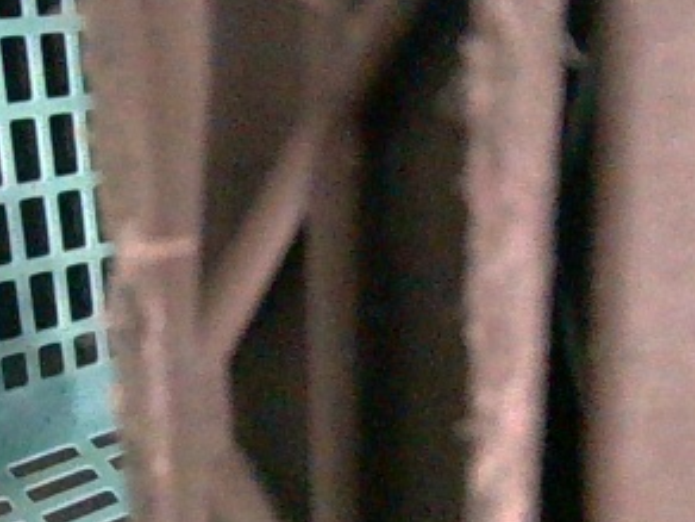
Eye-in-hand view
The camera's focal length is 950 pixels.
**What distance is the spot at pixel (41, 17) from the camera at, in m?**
0.304 m

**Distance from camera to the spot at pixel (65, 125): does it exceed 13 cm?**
yep

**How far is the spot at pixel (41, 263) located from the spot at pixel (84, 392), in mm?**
51 mm

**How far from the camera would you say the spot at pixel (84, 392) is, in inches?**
13.5 in

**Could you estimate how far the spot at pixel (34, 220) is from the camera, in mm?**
321 mm

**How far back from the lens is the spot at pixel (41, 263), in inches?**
12.8 in

